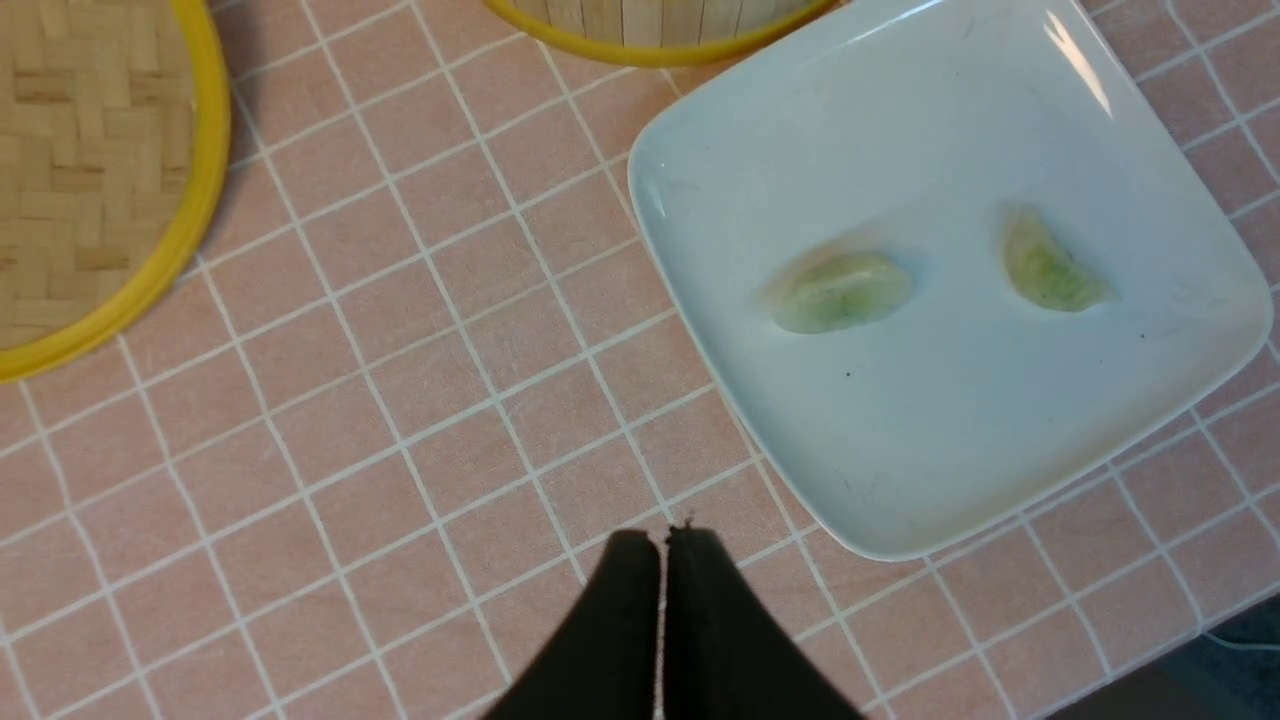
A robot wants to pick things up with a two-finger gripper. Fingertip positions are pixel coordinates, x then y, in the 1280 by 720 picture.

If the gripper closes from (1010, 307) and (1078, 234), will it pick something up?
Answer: Yes

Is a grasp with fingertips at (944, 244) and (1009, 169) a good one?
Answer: No

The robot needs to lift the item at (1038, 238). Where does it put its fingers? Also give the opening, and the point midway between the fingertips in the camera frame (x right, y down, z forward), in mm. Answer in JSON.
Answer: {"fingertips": [[1015, 315], [1085, 243]], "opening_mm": 48, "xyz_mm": [188, -42, 419]}

